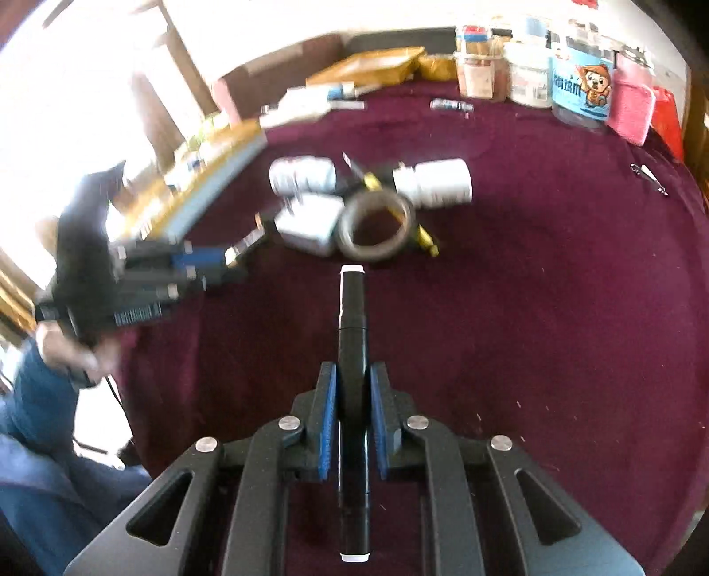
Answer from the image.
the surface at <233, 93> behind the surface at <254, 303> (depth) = 82.5 cm
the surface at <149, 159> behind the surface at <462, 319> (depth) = 197.9 cm
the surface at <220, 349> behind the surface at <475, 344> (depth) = 4.3 cm
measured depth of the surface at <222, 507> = 5.2 cm
